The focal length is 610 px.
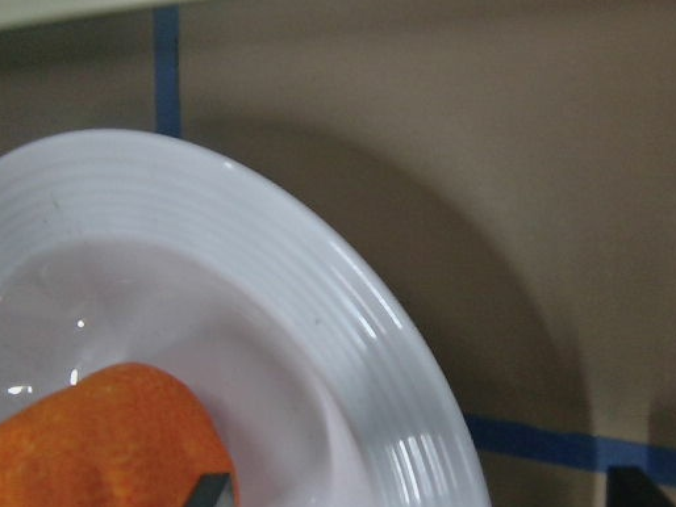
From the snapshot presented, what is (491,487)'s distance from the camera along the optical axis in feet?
0.522

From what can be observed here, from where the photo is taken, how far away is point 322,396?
166mm

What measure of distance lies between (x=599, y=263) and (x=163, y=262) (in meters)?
0.118

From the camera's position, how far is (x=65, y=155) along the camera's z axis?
0.179m

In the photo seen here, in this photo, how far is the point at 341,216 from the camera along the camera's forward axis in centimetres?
17.3

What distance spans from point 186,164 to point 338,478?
0.311 feet

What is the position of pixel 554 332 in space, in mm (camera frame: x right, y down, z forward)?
(54, 20, 149)

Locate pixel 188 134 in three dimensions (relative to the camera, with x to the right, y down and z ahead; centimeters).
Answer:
(-4.6, -3.7, 19.3)

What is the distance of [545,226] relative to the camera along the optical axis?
0.147 metres

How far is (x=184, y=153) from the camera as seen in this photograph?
0.523ft

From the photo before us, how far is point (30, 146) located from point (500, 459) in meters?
0.160

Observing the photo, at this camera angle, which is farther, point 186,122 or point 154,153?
point 186,122

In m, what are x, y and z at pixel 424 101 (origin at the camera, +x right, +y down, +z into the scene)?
(0.022, -0.040, 0.158)

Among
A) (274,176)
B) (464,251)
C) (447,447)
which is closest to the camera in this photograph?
(447,447)

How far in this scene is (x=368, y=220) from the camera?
0.553 ft

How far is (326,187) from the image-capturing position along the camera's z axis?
17.4 centimetres

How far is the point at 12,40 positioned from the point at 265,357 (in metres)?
0.146

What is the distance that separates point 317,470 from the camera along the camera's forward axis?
17.6 centimetres

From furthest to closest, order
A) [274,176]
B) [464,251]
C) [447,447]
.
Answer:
[274,176] > [464,251] > [447,447]

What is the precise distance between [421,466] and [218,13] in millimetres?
139

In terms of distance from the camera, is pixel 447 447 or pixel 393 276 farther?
pixel 393 276

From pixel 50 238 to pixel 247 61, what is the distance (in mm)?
81

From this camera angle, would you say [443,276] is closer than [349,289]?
No
